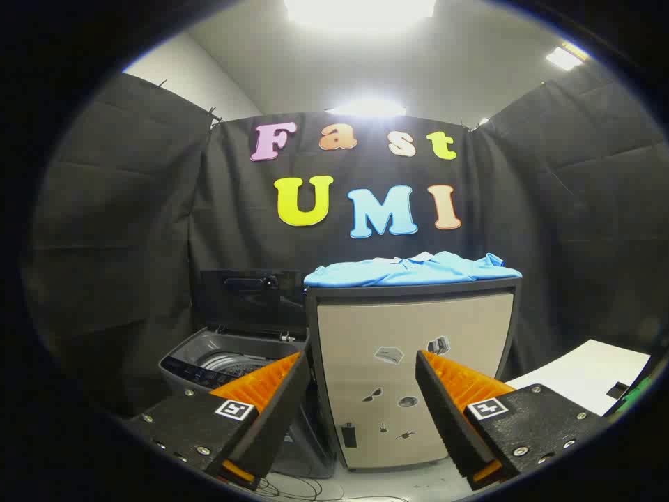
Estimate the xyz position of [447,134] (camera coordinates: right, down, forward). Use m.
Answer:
(0.713, -0.913, 1.196)

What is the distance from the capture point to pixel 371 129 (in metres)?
1.23

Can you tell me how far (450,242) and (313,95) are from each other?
8.589ft

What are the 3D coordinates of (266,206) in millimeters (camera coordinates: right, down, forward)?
(-372, -273, 1179)

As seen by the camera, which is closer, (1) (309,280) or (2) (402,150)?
(1) (309,280)

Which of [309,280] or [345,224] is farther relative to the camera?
[345,224]

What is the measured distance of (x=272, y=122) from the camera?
1227mm

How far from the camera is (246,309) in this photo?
632mm

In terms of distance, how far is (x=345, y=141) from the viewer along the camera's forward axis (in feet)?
4.03

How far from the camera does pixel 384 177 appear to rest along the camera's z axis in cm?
118.1

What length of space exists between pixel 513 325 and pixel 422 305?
0.676 ft

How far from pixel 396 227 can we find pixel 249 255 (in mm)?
778

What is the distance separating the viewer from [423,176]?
115.8 centimetres

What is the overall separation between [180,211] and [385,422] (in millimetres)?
1293

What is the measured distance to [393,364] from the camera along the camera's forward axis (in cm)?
34.4

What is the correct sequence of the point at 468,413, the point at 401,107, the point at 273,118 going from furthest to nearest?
the point at 401,107 → the point at 273,118 → the point at 468,413

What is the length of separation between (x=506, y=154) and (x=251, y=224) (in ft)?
4.75

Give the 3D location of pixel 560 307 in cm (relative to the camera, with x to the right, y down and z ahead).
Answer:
(94.5, 26.7, 57.4)

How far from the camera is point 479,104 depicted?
188.7 centimetres

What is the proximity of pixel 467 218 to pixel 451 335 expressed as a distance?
3.321 ft

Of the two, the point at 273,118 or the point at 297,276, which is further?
the point at 273,118

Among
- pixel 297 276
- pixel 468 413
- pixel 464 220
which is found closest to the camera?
pixel 468 413

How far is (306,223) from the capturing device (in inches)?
46.72
